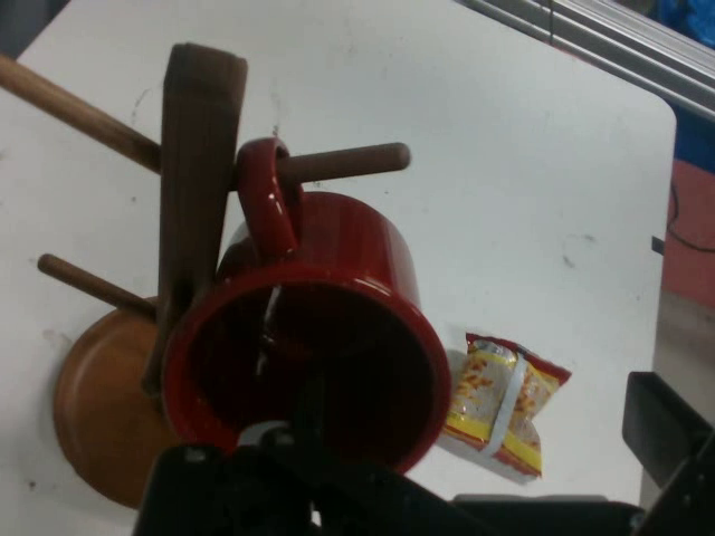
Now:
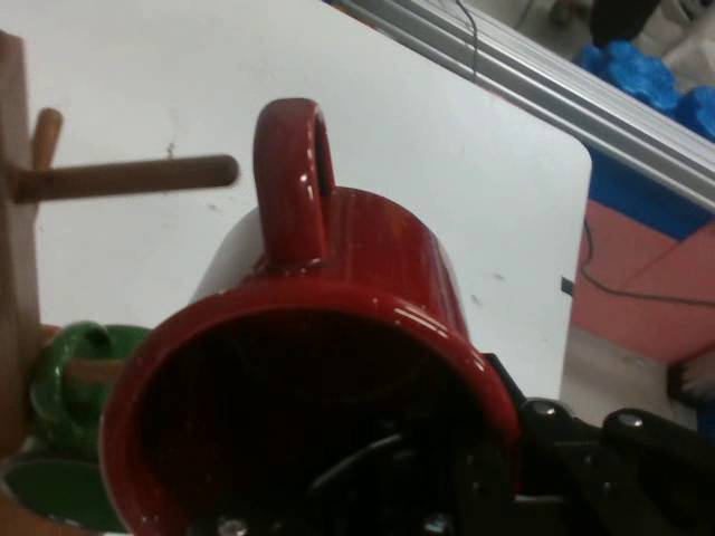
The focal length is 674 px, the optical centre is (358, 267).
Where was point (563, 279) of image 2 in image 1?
[654, 239]
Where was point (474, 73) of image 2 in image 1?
[550, 35]
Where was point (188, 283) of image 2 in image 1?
hidden
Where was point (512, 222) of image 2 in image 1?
[599, 184]
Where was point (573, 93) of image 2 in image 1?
[652, 49]
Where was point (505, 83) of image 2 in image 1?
[582, 43]
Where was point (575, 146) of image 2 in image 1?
[659, 105]
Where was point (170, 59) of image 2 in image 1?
[264, 46]
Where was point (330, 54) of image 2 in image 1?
[411, 28]
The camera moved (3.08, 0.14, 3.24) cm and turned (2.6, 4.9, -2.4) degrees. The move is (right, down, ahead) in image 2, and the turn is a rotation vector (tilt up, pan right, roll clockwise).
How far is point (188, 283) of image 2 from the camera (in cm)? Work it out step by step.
Match in image 1: hidden, so can't triangulate
Estimated depth ≈ 49.1 cm
